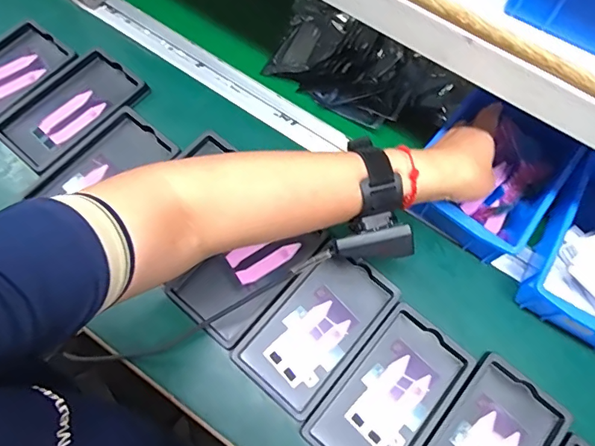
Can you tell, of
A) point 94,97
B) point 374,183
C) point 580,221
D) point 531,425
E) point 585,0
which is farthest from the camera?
point 94,97

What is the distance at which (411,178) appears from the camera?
37.6 centimetres

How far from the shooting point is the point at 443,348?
1.499 feet

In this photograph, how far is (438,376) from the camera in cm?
44.9

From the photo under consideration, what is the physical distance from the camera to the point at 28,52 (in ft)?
1.87

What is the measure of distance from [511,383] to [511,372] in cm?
1.3

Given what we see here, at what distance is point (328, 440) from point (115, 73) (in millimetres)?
477

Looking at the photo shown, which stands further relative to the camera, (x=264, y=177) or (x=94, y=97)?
(x=94, y=97)

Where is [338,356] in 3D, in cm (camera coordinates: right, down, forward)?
(4.1, 13.2, 45.5)

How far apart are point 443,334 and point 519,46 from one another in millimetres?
268

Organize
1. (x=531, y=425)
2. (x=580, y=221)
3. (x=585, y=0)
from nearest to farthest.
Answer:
1. (x=585, y=0)
2. (x=531, y=425)
3. (x=580, y=221)

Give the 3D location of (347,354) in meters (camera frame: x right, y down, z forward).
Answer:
(0.049, 0.128, 0.450)

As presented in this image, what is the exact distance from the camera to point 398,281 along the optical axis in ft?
1.55

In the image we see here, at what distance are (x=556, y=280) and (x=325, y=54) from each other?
13.77 inches

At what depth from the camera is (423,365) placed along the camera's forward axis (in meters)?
0.45

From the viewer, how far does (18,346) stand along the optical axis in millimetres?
235

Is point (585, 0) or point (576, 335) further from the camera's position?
point (576, 335)

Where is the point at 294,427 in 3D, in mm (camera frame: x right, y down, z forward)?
(-3, 189, 430)

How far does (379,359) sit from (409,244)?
4.97 inches

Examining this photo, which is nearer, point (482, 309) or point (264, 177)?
point (264, 177)

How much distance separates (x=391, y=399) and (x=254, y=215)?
0.23 metres

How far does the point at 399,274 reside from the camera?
477 mm

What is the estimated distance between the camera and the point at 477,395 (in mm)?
442
